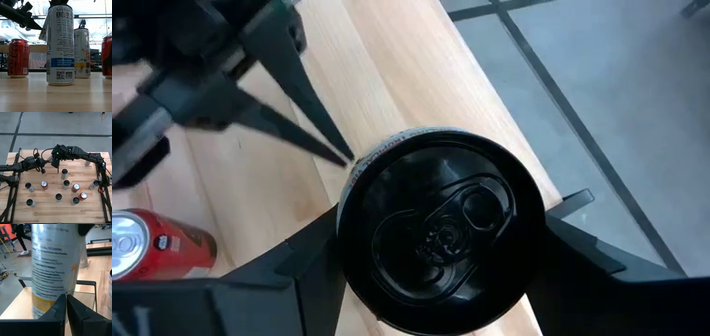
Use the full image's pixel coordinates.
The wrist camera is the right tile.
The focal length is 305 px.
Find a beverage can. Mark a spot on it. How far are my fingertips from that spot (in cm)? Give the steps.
Where the fingertips would meet: at (439, 218), depth ≈ 10.9 cm
Beverage can: at (434, 210), depth ≈ 7.8 cm
Ahead = object depth - fingertip depth = 7.8 - 10.9 = -3.1 cm
Right of the fingertips ≈ -0.4 cm
Down from the fingertips ≈ -0.7 cm
Straight-line distance = √(ahead² + right² + down²) = √((-3.1)² + (-0.4)² + (-0.7)²) = 3.2 cm
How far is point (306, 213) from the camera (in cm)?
38.0
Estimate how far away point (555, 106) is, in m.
1.624
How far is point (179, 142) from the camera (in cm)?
38.4
